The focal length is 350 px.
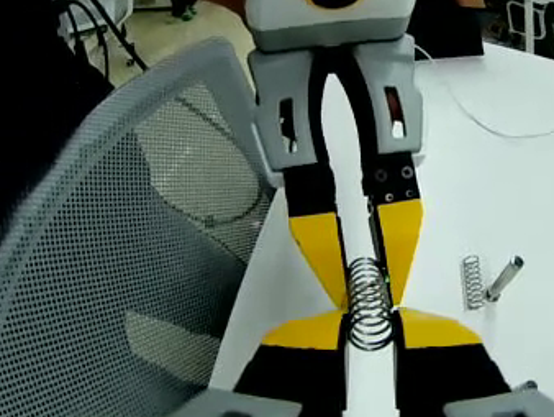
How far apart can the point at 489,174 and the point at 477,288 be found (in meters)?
0.172

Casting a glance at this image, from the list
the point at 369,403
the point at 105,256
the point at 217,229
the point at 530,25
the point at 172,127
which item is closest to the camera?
the point at 369,403

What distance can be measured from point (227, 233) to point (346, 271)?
0.248 metres

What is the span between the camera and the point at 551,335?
224 mm

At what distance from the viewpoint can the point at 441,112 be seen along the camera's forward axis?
450mm

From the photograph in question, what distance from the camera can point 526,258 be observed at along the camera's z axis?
0.280 m

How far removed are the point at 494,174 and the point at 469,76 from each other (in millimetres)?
272

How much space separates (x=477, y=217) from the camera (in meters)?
0.322

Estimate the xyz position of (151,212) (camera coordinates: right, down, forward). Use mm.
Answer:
(-115, 7, 302)

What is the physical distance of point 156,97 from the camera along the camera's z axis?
0.916 ft

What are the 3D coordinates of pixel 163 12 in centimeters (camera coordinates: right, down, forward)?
(-133.2, -193.2, 310.2)

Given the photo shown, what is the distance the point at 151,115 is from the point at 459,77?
0.517 meters

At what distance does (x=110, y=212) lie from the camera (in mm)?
263

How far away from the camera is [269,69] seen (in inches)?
6.15

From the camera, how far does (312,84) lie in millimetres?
158

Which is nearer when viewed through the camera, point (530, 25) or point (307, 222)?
point (307, 222)

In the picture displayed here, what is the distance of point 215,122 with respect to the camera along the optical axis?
1.121 ft

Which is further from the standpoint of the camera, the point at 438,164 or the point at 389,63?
the point at 438,164

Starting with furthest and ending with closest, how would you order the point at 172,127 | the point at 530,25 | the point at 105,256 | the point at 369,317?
1. the point at 530,25
2. the point at 172,127
3. the point at 105,256
4. the point at 369,317

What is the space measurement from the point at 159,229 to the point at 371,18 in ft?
0.841

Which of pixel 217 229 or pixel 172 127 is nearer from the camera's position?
pixel 172 127

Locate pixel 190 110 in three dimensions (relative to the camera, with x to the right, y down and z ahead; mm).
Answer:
(-85, -88, 315)

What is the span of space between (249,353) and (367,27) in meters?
0.242
